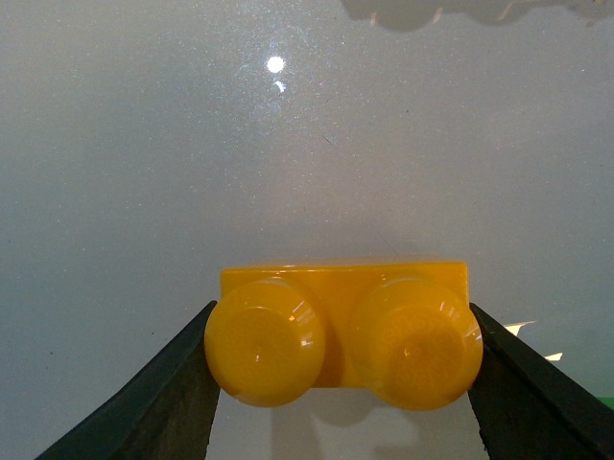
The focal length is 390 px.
real length of the small yellow-orange two-stud plastic block (centimeters): 5.7
width of the small yellow-orange two-stud plastic block in scene (centimeters): 3.0
the small yellow-orange two-stud plastic block camera depth (centimeters): 7.5
